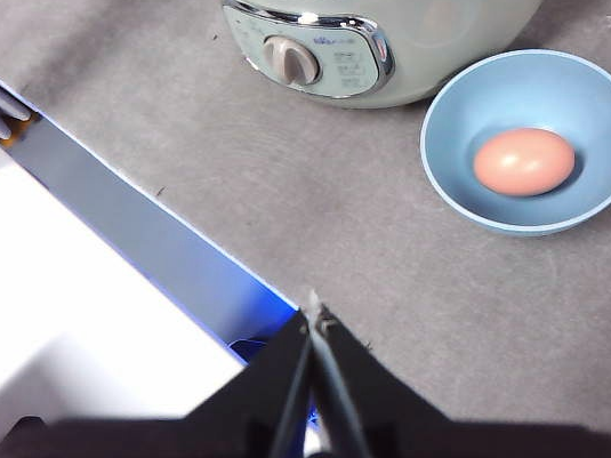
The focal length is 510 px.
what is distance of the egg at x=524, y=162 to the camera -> 32.1 cm
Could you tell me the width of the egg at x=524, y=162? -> 4.2 cm
